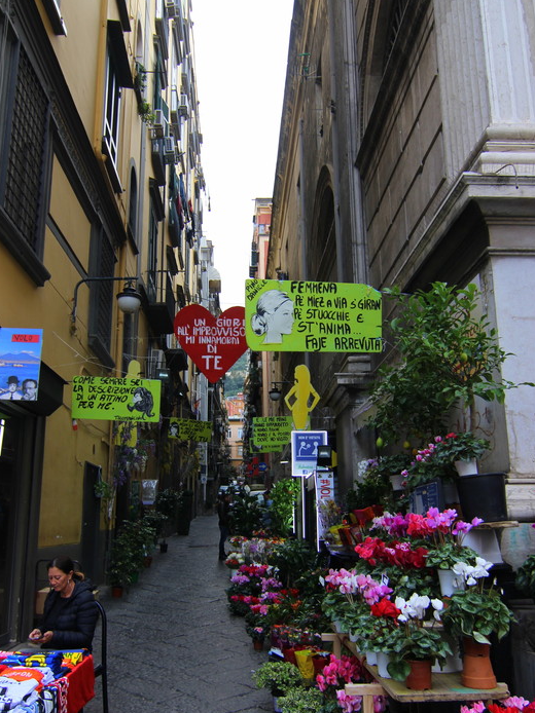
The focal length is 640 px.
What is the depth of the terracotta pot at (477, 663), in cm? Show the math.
Endpoints: (472, 638), (472, 689)
True span ≈ 25.8 cm
Span in the image = 689 - 638 = 51 px
Distance = focal length × true span / span in the image = 640 × 25.8 / 51 = 323.8 cm
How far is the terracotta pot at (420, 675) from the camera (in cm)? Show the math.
Endpoints: (418, 659), (418, 691)
True span ≈ 16.2 cm
Span in the image = 691 - 659 = 32 px
Distance = focal length × true span / span in the image = 640 × 16.2 / 32 = 324.0 cm
